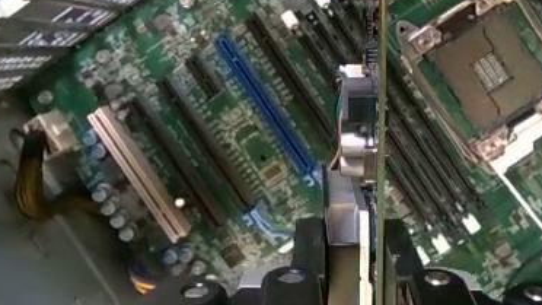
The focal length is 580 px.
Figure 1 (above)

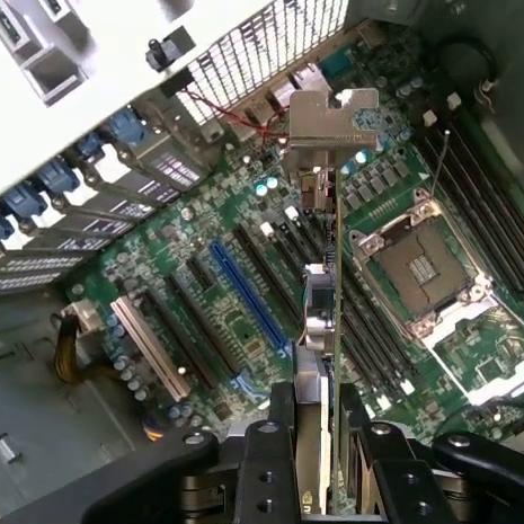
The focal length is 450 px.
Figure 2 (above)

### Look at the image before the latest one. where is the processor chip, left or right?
right

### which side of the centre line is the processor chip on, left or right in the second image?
right

